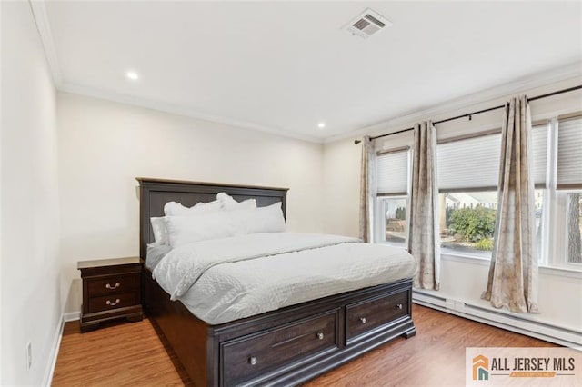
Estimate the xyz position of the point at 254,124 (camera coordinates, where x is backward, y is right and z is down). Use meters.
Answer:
(-4.32, -0.57, -1.07)

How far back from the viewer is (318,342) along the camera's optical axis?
6.79ft

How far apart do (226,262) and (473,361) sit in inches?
85.1

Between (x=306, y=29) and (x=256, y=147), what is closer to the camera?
(x=306, y=29)

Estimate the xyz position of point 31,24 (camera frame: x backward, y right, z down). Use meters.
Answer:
(-1.73, -1.60, -1.05)

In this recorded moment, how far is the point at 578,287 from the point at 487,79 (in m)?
2.08

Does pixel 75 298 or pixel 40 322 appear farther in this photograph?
pixel 75 298

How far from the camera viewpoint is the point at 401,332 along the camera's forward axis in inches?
103

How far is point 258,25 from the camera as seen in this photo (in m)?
1.98

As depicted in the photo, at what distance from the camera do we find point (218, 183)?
3783mm

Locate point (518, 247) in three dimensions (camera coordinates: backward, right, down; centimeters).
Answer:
(-270, 219, 52)

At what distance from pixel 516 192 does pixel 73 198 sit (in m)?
4.50

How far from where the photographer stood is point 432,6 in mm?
1777

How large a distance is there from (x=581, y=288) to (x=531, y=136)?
1.43 meters

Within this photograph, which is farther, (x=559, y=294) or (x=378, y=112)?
(x=378, y=112)

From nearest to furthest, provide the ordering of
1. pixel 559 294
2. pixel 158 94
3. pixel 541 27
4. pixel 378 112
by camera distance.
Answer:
pixel 541 27
pixel 559 294
pixel 158 94
pixel 378 112

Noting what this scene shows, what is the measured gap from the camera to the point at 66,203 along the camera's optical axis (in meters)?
2.95

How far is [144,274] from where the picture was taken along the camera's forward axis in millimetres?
3045

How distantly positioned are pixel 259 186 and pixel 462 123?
277 cm

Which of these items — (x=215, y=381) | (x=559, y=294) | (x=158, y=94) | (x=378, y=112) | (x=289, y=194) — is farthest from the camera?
(x=289, y=194)

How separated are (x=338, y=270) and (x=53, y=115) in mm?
2944

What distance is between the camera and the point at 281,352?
1882 mm

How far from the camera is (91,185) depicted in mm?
3082
